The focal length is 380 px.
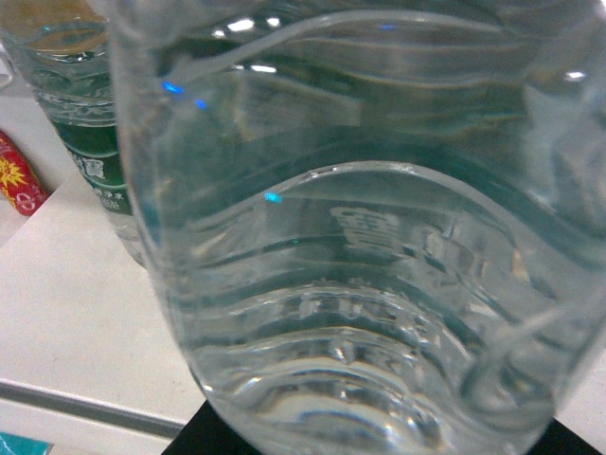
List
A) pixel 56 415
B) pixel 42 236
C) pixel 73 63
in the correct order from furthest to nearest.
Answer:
pixel 42 236
pixel 56 415
pixel 73 63

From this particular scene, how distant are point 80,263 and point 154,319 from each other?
0.080 meters

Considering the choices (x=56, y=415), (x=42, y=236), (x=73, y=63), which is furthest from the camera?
(x=42, y=236)

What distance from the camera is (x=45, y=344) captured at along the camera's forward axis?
0.224m

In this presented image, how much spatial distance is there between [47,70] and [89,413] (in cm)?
16.8

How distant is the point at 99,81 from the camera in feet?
0.500

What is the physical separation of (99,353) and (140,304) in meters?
0.035

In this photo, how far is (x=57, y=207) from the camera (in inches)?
11.96

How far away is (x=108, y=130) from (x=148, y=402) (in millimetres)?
139

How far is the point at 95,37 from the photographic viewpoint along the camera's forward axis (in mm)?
143

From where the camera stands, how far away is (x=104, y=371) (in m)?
0.212

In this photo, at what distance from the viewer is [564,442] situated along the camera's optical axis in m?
0.068

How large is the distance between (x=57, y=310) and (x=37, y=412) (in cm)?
6.0

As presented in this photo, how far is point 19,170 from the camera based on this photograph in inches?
22.82

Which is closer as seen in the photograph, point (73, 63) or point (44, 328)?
point (73, 63)

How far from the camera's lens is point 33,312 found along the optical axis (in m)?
0.239

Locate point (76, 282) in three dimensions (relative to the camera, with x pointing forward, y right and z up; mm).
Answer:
(252, -157, -30)

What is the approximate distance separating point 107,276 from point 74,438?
9.7 cm

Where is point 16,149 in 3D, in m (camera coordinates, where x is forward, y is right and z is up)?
(0.563, -0.440, 0.133)

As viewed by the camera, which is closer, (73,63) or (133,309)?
(73,63)

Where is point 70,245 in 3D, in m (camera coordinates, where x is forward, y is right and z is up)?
(0.276, -0.176, -0.005)

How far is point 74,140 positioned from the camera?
0.170m

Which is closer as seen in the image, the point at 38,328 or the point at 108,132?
the point at 108,132
